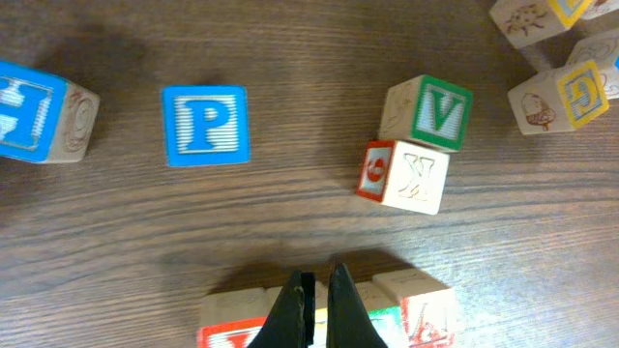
Prompt: Suppose the gripper picks items starting from the bottom of the frame and working up. Which of the cube seen at (404, 167) or the block seen at (48, 107) does it pick first?
Response: the cube

Prompt: Seen from the reverse side of a transparent slide of this photo, which side of the cube seen at (404, 167) is the block seen at (48, 107) on: right or left?
Response: right

Prompt: Suppose the wrist-camera picture is spun 180 degrees. Of the block seen at (48, 107) or the cube seen at (404, 167), which ends up closer to the image's bottom?
Response: the block

Prompt: If a pointer landed on the block seen at (48, 107) when it was meant for the cube seen at (404, 167), which direction would correct it, right or left?
Response: right

